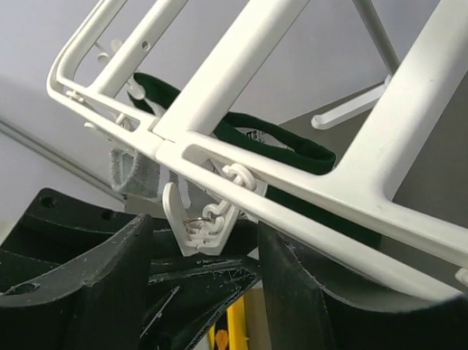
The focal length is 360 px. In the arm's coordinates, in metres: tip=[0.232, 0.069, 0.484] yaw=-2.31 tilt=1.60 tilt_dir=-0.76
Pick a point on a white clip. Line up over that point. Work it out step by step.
White clip: at (205, 234)
Going straight down, the gripper lands at: (227, 238)
Offset right in the picture ≈ -0.009 m
Offset up in the picture ≈ 0.004 m
Picture right, in the arm's axes = (cos(yaw), sin(yaw)) = (cos(-2.31), sin(-2.31)) = (-0.674, -0.739)
Picture up, in the arm's axes = (-sin(yaw), cos(yaw)) = (0.739, -0.674)
Move = offset right · picture right + offset up · picture up = -0.009 · (-0.674, -0.739) + 0.004 · (0.739, -0.674) = (0.009, 0.004) m
Goal = tip + move = (0.232, 0.069) + (0.009, 0.004) = (0.241, 0.073) m
Length of the move = √(0.009² + 0.004²) = 0.010 m
Already lined up (within 0.02 m)? 0.010 < 0.02, so yes
